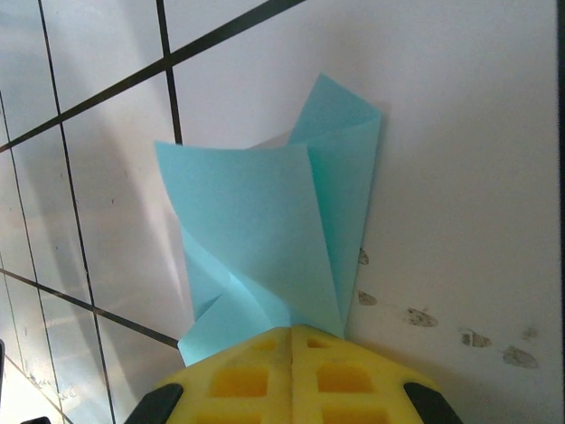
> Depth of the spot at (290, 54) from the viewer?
8.2 centimeters.
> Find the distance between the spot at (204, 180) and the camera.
10.4 centimeters.
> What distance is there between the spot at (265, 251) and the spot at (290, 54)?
4.8 centimeters.
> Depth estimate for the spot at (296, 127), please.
8.4 centimeters.
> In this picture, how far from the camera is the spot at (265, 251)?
9.2 centimeters.
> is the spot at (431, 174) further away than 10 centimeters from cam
No.
